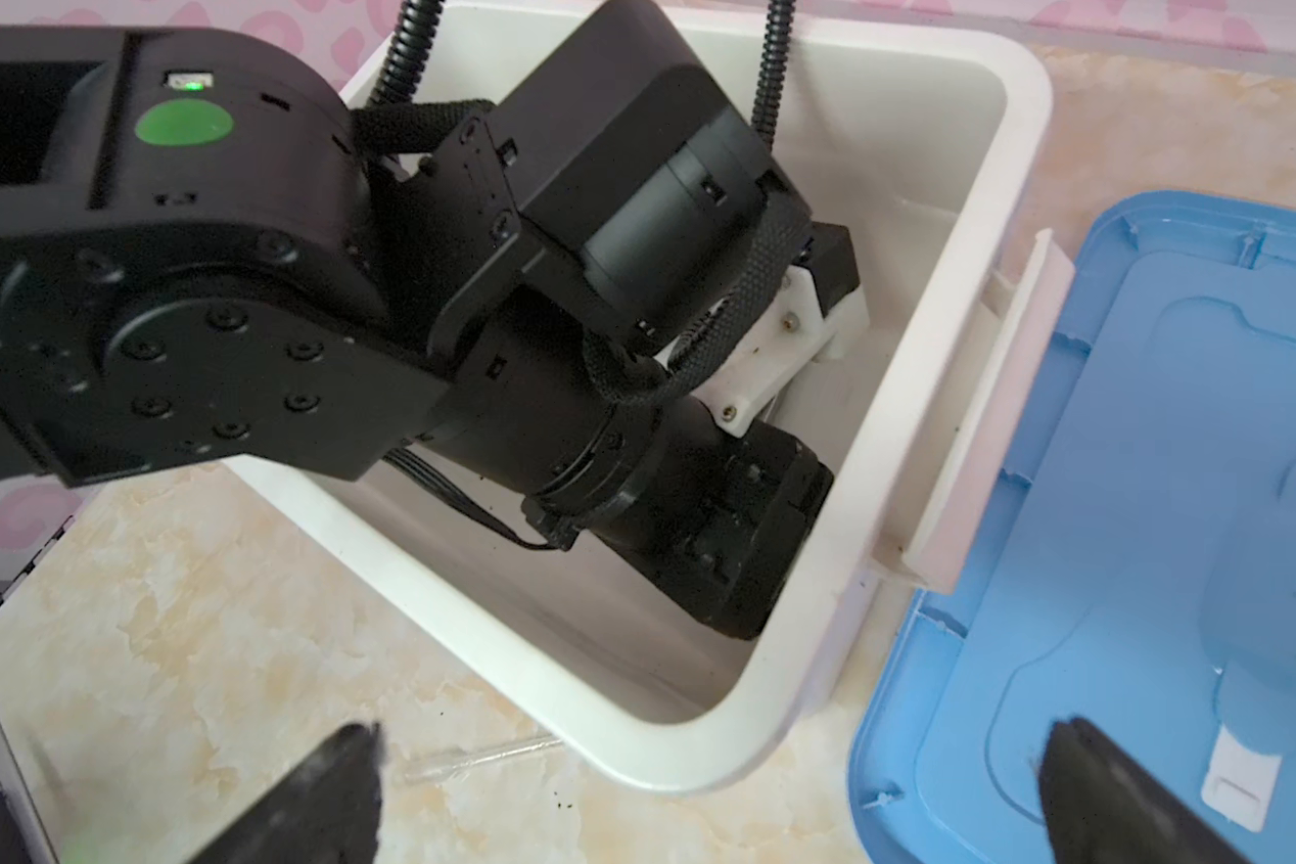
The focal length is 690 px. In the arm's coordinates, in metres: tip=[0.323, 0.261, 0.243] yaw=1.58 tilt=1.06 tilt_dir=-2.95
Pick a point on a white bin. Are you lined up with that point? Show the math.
White bin: pixel (914, 112)
Going straight down, the gripper lands at: (881, 809)
Offset right in the image ≈ 0.057 m
Offset up in the image ≈ 0.202 m
Image right, in the arm's axes = (cos(yaw), sin(yaw)) = (cos(1.58), sin(1.58)) = (-0.009, 1.000)
Image up, in the arm's axes = (-sin(yaw), cos(yaw)) = (-1.000, -0.009)
Move = offset right × image right + offset up × image up = 0.057 × (-0.009, 1.000) + 0.202 × (-1.000, -0.009) = (-0.203, 0.055) m
New position = tip + move = (0.323, 0.261) + (-0.203, 0.055) = (0.120, 0.316) m
Distance to move = √((-0.203)² + 0.055²) = 0.210 m
Lined up (within 0.02 m)? 0.210 ≥ 0.02, so no
